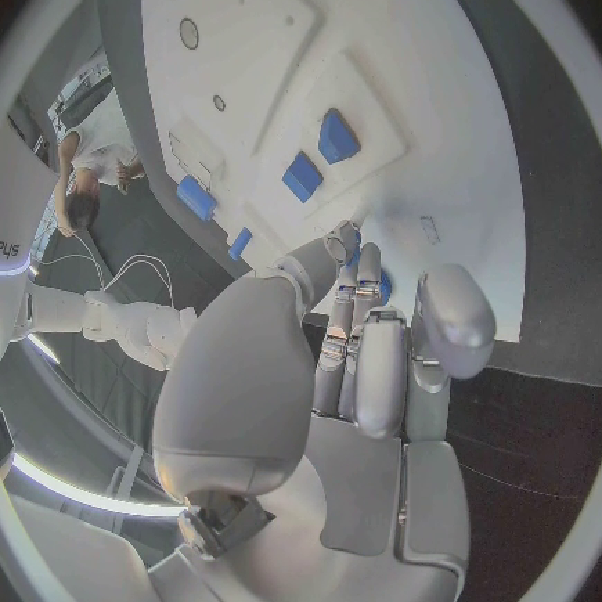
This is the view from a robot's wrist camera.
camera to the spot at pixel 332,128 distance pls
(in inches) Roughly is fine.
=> The spot at pixel 332,128 appears at a camera distance of 3 in.
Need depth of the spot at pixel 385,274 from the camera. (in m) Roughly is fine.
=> The distance between the lens and the spot at pixel 385,274 is 0.16 m.
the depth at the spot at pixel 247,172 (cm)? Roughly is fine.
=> In this image, the depth of the spot at pixel 247,172 is roughly 17 cm.
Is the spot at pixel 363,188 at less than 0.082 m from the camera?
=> no
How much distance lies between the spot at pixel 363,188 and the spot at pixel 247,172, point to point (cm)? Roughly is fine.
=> In the real scene, the spot at pixel 363,188 and the spot at pixel 247,172 are separated by 12 cm, point to point.
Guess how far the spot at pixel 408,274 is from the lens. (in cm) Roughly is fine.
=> The spot at pixel 408,274 lies at roughly 14 cm from the camera.
